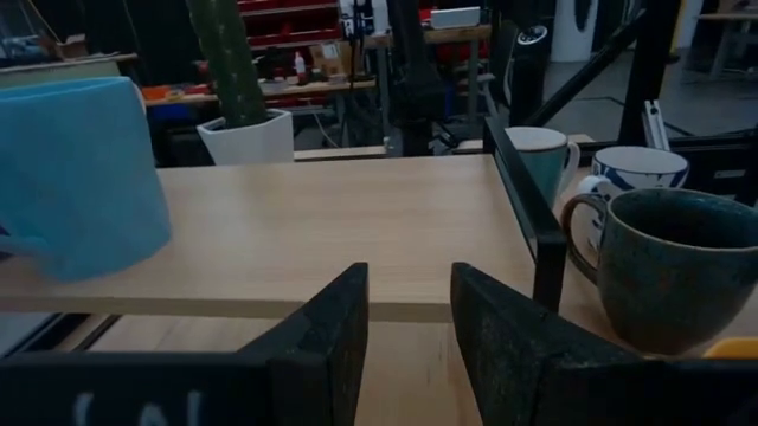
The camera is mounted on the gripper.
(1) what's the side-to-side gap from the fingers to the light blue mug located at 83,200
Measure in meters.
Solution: Left: 0.159 m.
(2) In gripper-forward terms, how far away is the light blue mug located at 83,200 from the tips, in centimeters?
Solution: 8.3 cm.
